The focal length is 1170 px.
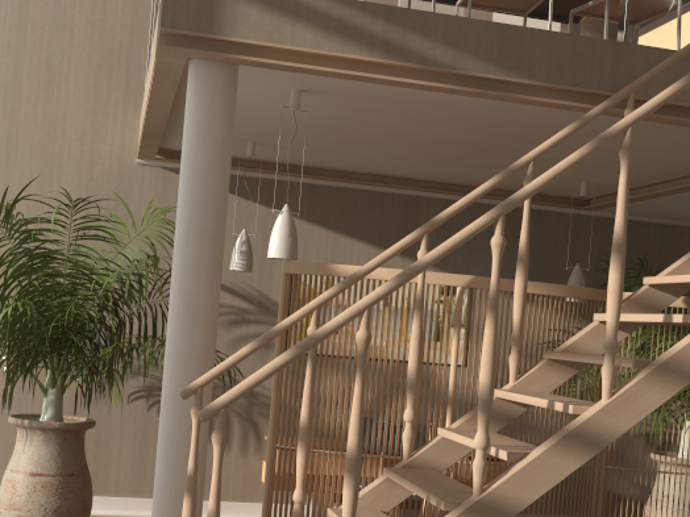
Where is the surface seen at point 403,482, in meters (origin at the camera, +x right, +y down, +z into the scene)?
(0.21, 0.82, 4.25)

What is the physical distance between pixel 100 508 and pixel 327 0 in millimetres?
4403

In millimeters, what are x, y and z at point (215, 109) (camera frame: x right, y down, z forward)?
(-516, -593, 4772)

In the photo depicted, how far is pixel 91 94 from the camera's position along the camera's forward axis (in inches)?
314

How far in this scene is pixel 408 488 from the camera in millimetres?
4166

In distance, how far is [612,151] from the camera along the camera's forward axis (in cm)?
645

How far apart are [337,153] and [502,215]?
3758mm

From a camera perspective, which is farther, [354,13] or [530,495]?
[354,13]

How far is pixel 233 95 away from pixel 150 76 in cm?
99

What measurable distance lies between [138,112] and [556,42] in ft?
12.6

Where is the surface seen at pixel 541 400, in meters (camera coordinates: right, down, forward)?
(0.70, 0.51, 4.11)

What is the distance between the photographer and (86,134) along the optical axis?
7.96 m

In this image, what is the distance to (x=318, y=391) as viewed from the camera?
486 centimetres

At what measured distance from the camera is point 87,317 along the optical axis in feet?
22.0

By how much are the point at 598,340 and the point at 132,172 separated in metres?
4.17

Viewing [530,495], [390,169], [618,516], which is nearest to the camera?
[530,495]

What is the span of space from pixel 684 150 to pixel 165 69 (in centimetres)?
283

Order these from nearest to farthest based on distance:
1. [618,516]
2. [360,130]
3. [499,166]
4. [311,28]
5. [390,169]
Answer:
[311,28], [360,130], [499,166], [390,169], [618,516]

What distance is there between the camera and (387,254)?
4.63 meters

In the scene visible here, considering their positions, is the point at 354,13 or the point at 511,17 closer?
the point at 354,13

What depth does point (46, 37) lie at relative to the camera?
794 centimetres

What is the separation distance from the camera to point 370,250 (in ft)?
27.3

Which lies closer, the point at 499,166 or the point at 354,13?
the point at 354,13
